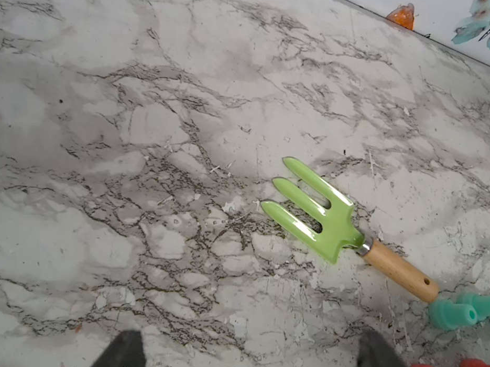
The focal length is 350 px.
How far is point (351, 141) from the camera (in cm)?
40.9
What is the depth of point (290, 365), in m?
0.29
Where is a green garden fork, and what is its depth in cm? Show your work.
Location: (340, 235)
Opposite edges: (273, 179), (428, 302)
Size in the image = √((428 − 273)² + (302 − 179)²) = 198 px
Actual size ≈ 19.0 cm
Depth = focal length × actual size / size in the image = 350 × 19.0 / 198 = 33.6 cm
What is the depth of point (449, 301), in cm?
35.8
